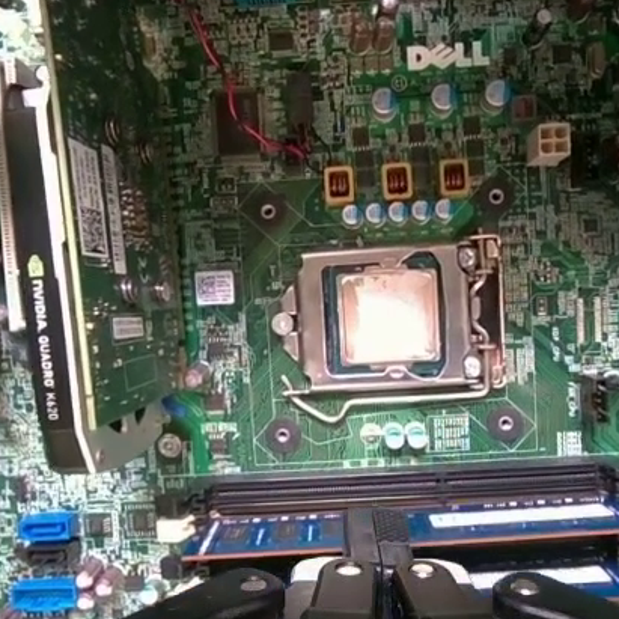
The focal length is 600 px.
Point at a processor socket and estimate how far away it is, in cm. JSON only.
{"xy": [381, 318], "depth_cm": 19.4}
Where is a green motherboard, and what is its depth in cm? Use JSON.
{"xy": [356, 202], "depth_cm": 19.6}
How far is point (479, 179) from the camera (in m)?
0.194
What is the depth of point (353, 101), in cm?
19.4
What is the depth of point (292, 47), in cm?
19.4
